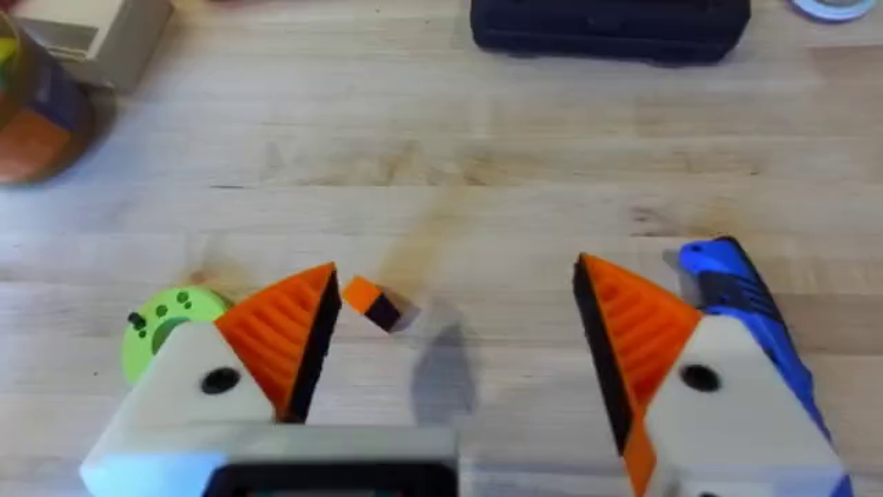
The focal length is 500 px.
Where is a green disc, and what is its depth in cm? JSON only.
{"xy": [182, 304], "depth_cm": 40.3}
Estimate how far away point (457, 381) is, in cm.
38.9
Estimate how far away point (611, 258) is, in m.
0.410
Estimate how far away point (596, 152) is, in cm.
44.1
